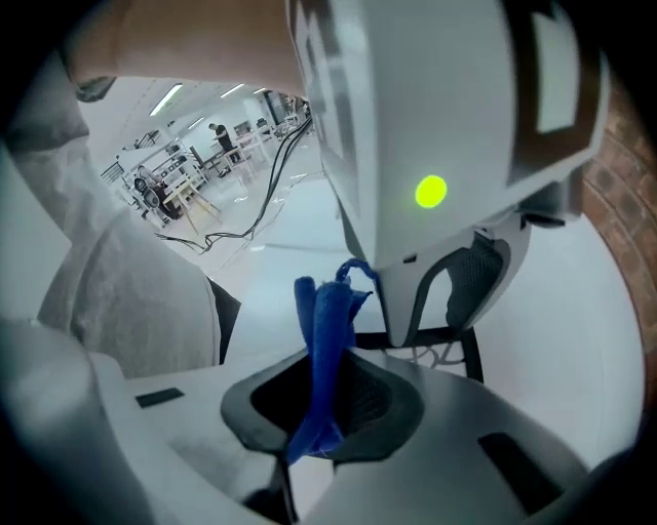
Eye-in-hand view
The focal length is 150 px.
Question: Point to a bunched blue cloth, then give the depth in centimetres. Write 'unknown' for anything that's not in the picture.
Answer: <324, 329>, 7.0 cm

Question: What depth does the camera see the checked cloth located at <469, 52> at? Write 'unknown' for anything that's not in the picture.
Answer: unknown

